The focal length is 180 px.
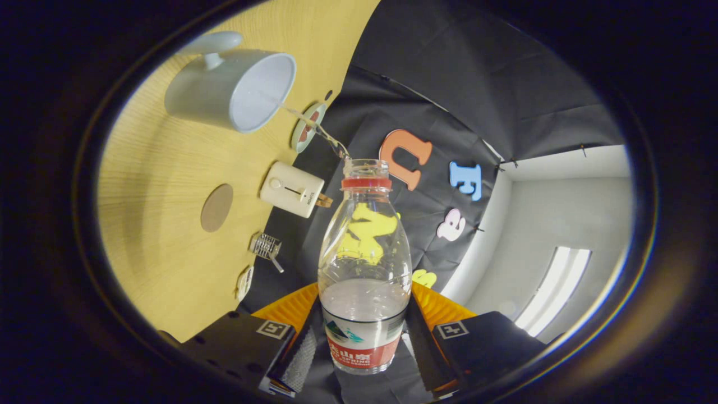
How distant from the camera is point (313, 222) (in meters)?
0.846

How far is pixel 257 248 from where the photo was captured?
20.84 inches

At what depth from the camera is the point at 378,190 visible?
10.4 cm

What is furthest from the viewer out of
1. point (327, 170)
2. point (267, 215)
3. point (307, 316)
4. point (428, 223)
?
point (428, 223)

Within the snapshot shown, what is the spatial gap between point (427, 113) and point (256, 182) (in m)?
0.992

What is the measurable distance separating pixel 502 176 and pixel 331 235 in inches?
83.61

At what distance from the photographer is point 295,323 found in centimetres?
7.5

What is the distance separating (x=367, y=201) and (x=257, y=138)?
0.324m

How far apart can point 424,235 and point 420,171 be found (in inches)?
18.00

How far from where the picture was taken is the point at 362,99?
79.9 centimetres

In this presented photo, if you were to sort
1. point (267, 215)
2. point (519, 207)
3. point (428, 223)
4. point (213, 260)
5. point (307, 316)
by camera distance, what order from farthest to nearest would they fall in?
point (519, 207), point (428, 223), point (267, 215), point (213, 260), point (307, 316)

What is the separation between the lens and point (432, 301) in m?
0.096

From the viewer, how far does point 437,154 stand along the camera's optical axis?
3.323ft

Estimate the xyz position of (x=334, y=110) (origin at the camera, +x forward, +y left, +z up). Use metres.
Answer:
(0.771, 0.146, 0.552)

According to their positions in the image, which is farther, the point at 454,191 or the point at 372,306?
the point at 454,191

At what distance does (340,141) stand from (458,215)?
0.951 m

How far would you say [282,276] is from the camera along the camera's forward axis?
0.852 m

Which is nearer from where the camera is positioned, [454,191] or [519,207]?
[454,191]

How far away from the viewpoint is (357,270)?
92 mm

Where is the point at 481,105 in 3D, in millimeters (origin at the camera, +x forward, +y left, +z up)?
(727, -673, 678)

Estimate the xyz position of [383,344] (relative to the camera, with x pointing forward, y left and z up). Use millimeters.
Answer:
(92, -13, -106)

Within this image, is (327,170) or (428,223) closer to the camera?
(327,170)
